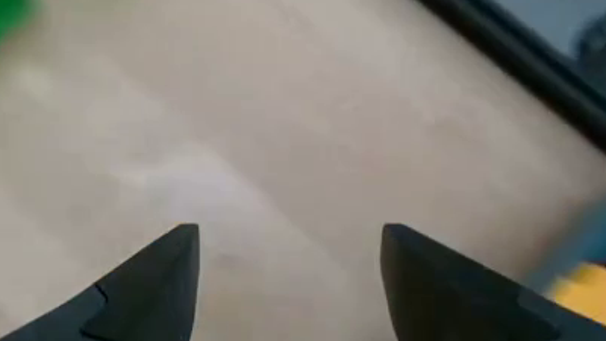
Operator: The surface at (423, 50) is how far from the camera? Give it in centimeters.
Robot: Approximately 30.8cm.
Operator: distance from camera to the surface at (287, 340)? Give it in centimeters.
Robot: Around 26.3cm.
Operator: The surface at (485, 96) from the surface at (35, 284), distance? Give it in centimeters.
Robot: About 27.9cm apart.
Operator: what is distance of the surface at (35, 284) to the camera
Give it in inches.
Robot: 9.7in or so.
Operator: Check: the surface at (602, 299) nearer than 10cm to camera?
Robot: No
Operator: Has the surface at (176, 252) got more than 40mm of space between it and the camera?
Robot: Yes
